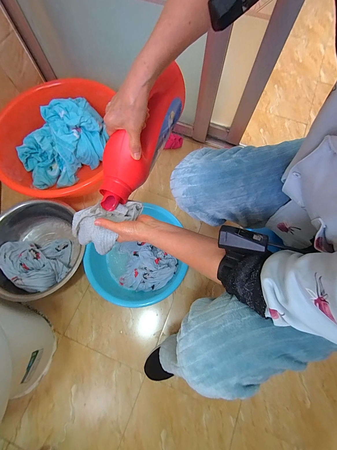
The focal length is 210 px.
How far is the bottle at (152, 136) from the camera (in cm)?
43.0
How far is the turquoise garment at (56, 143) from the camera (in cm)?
84.2
